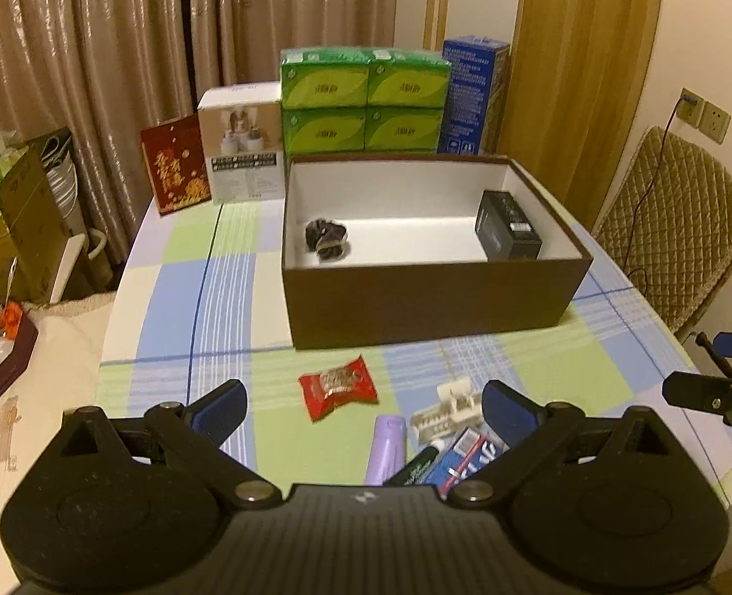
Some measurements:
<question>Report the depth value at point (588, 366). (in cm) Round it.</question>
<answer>approx. 40cm</answer>
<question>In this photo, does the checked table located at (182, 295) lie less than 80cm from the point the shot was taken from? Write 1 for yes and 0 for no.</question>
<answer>1</answer>
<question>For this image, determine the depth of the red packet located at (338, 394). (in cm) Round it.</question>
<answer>approx. 35cm</answer>
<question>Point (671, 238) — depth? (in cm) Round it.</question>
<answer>approx. 72cm</answer>
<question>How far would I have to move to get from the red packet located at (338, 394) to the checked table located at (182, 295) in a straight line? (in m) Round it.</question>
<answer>approx. 0.26m</answer>
